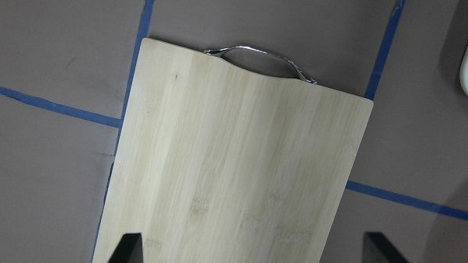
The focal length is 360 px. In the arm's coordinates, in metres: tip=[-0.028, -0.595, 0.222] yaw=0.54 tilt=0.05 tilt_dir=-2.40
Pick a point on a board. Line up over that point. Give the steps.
Board: at (235, 156)
Where the gripper would land: (246, 143)
Error right in the picture ≈ -0.011 m
Error up in the picture ≈ -0.014 m
Picture right, in the arm's axes = (cos(yaw), sin(yaw)) = (cos(0.54), sin(0.54)) = (0.858, 0.514)
Picture up, in the arm's axes = (-sin(yaw), cos(yaw)) = (-0.514, 0.858)
Move = error right × picture right + error up × picture up = -0.011 × (0.858, 0.514) + (-0.014) × (-0.514, 0.858) = (-0.002, -0.018) m
Target = tip + move = (-0.028, -0.595) + (-0.002, -0.018) = (-0.030, -0.613) m
Length of the move = √((-0.002)² + (-0.018)²) = 0.018 m
Lined up already (within 0.02 m)? 0.018 < 0.02, so yes
